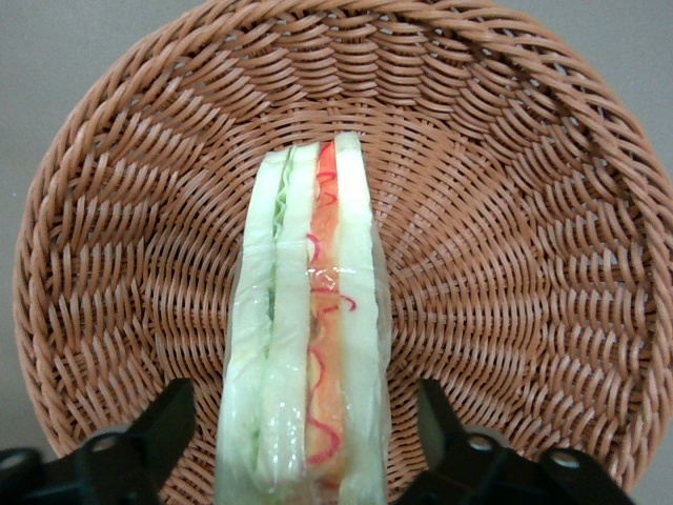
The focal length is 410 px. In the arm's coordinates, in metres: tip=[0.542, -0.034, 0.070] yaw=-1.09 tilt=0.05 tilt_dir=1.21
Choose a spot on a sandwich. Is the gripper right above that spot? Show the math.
Sandwich: at (305, 347)
Spot straight below the gripper: (309, 388)
Error right in the picture ≈ 0.004 m
Error up in the picture ≈ 0.031 m
Picture right, in the arm's axes = (cos(yaw), sin(yaw)) = (cos(-1.09), sin(-1.09)) = (0.462, -0.887)
Picture up, in the arm's axes = (-sin(yaw), cos(yaw)) = (0.887, 0.462)
Move = error right · picture right + error up · picture up = 0.004 · (0.462, -0.887) + 0.031 · (0.887, 0.462) = (0.029, 0.011) m
Goal = tip + move = (0.542, -0.034) + (0.029, 0.011) = (0.571, -0.023) m
Distance to move = √(0.029² + 0.011²) = 0.031 m
Lined up (within 0.02 m)? 0.031 ≥ 0.02, so no
